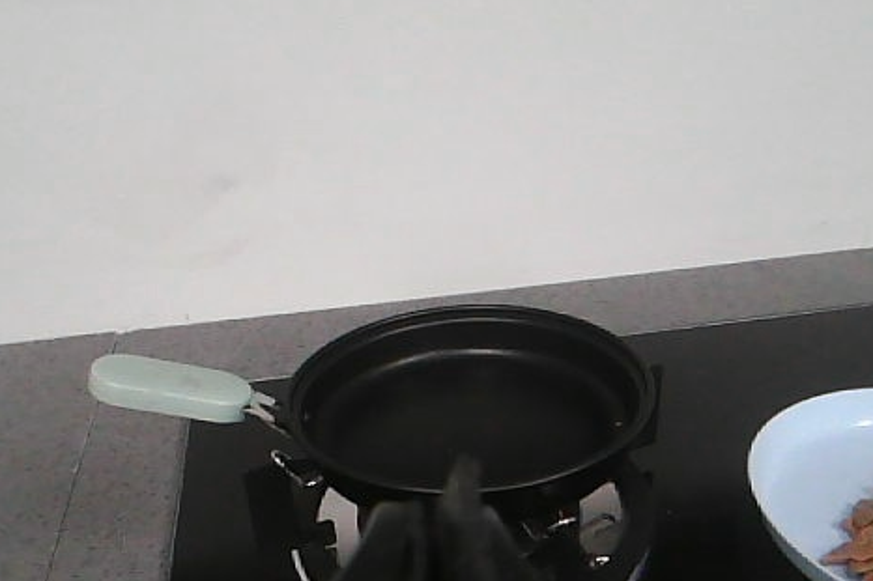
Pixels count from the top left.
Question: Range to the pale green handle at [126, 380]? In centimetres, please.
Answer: 37.5 centimetres

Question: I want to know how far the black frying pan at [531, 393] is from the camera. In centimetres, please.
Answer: 45.3 centimetres

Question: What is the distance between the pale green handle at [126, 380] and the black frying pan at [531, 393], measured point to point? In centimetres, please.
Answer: 19.0 centimetres

